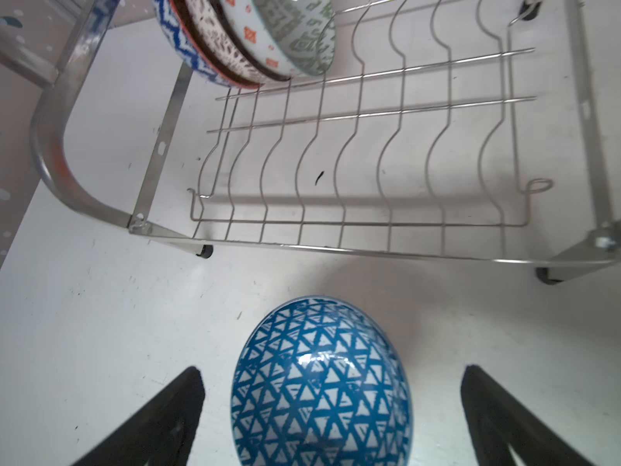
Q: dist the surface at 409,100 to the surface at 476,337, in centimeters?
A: 20.2 centimeters.
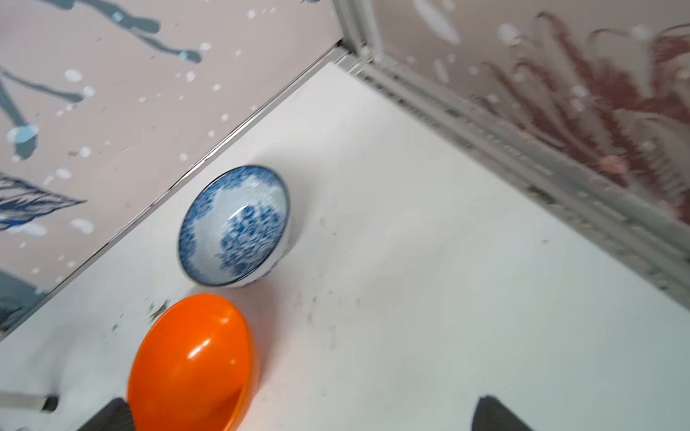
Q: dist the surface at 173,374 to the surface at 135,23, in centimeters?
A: 34.5 centimeters.
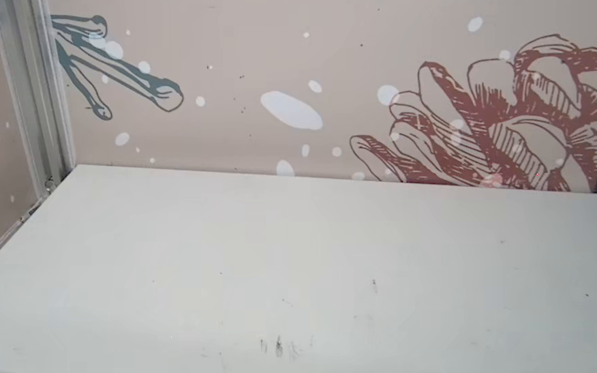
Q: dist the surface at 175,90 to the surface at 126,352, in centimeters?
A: 29.2 centimeters.
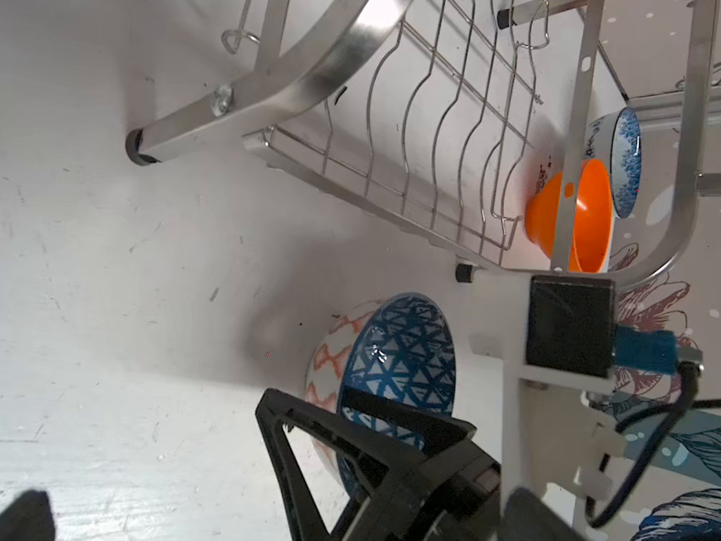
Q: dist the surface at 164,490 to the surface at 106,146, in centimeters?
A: 16.0 centimeters.
